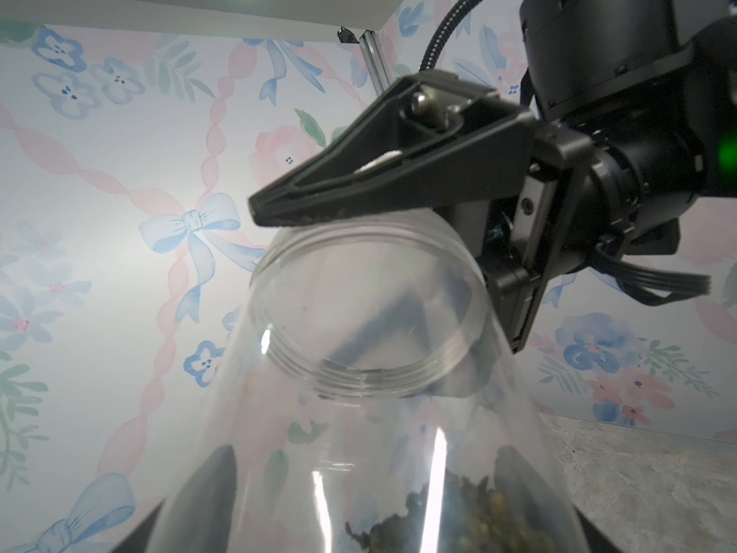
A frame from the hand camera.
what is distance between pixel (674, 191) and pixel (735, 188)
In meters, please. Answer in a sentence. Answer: The 3D distance between pixel (674, 191) and pixel (735, 188) comes to 0.028 meters.
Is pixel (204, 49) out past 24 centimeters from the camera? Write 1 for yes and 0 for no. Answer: 1
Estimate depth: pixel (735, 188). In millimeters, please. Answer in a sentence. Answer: Measured from the camera, pixel (735, 188) is 132 millimeters away.
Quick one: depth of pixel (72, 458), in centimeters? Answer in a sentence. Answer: From the lens, pixel (72, 458) is about 37.0 centimeters away.
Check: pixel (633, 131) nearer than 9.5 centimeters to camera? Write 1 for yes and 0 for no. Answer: 0
